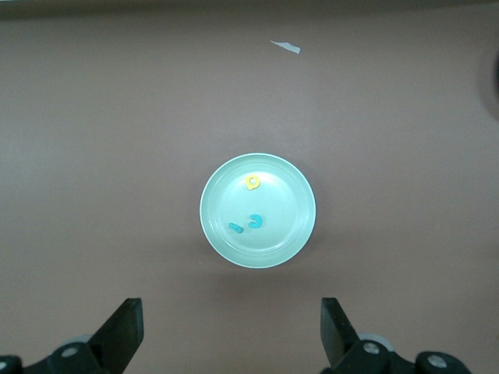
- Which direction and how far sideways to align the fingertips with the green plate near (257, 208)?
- right 2.0 centimeters
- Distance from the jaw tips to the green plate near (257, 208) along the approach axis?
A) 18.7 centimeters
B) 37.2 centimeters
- B
